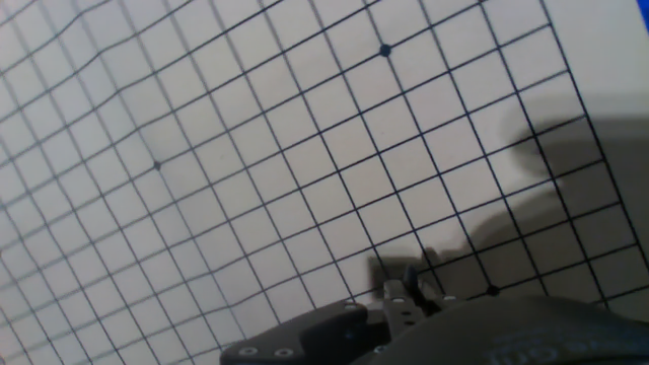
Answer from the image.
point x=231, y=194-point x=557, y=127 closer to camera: Point x=557, y=127
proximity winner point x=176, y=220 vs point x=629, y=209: Point x=629, y=209
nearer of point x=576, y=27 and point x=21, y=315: Point x=576, y=27
